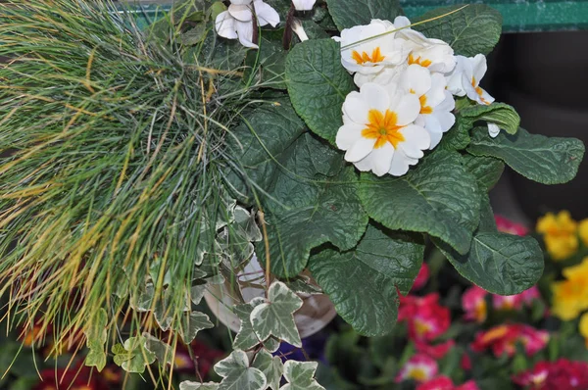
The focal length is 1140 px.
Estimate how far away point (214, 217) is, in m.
0.658
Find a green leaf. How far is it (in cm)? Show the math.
Location: (427, 199)
Edges: (361, 191), (478, 207)
Size in pixels = sqrt((478 - 361)^2 + (207 - 191)^2) = 118 px
Real size ≈ 6.9 cm
Depth = focal length * real size / size in pixels = 1140 * 6.9 / 118 = 66.7 cm
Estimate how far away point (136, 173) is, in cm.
65.0
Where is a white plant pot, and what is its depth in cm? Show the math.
Location: (257, 288)
Edges: (206, 291), (336, 315)
Size in pixels = sqrt((336 - 206)^2 + (315 - 291)^2) = 132 px
Real size ≈ 9.1 cm
Depth = focal length * real size / size in pixels = 1140 * 9.1 / 132 = 78.6 cm
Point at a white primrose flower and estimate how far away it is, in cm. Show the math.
Location: (382, 130)
Edges: (355, 91), (407, 170)
Size in pixels = sqrt((407 - 355)^2 + (170 - 91)^2) = 95 px
Real size ≈ 5.5 cm
Depth = focal length * real size / size in pixels = 1140 * 5.5 / 95 = 66.0 cm
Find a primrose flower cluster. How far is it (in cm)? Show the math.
Location: (402, 93)
Edges: (365, 170), (427, 38)
Size in pixels = sqrt((427 - 365)^2 + (170 - 38)^2) = 146 px
Real size ≈ 8.6 cm
Depth = focal length * real size / size in pixels = 1140 * 8.6 / 146 = 67.2 cm
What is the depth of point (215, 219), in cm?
65.8
